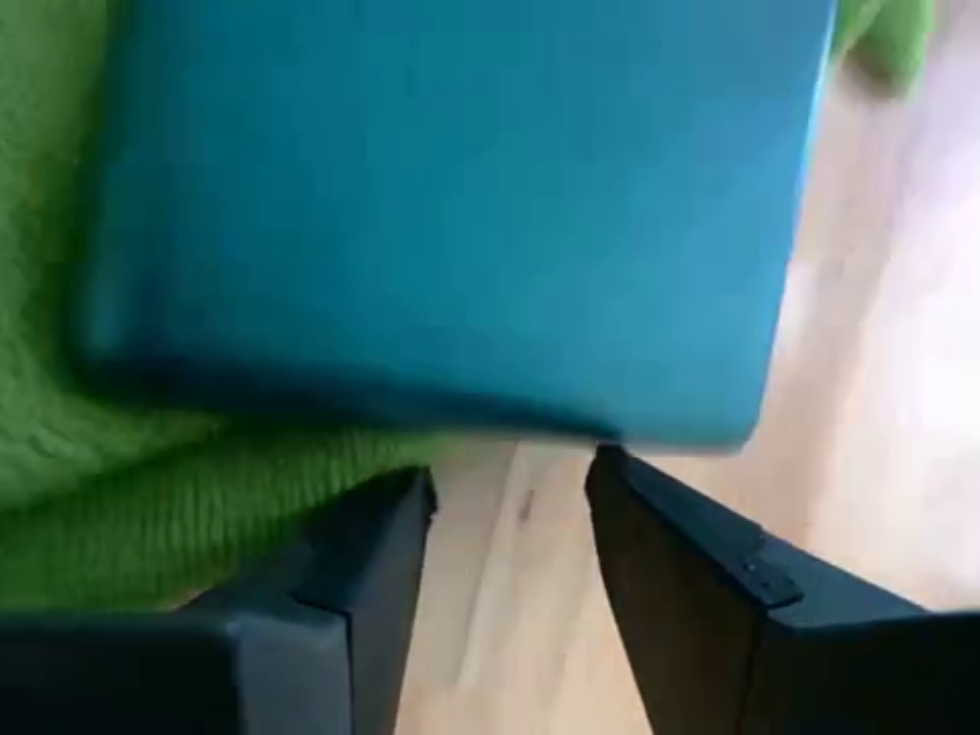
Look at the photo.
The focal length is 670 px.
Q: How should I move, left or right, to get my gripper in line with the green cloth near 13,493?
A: left
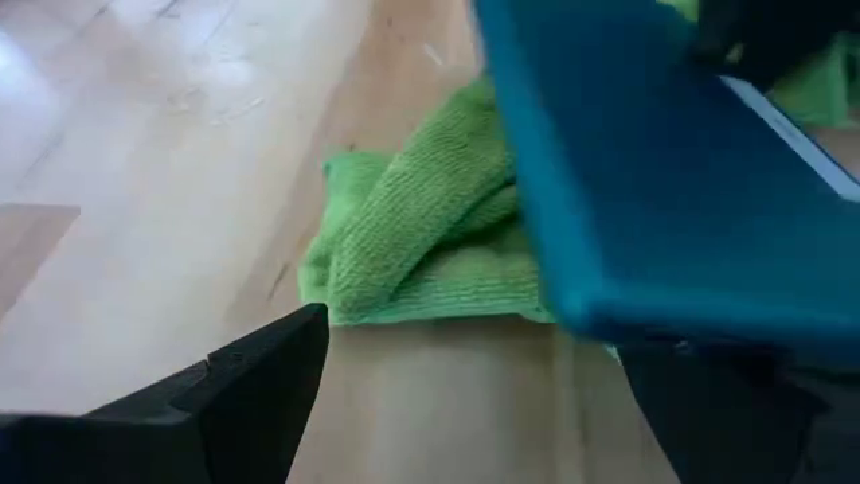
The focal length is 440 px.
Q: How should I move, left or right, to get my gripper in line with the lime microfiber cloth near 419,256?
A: left
